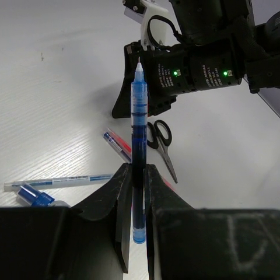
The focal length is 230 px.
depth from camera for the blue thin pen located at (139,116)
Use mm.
Depth: 133 millimeters.
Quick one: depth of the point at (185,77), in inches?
10.5 inches from the camera.
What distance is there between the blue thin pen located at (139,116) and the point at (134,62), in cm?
18.5 centimeters
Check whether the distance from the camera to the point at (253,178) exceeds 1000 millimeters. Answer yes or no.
no
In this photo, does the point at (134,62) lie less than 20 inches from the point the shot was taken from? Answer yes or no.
yes
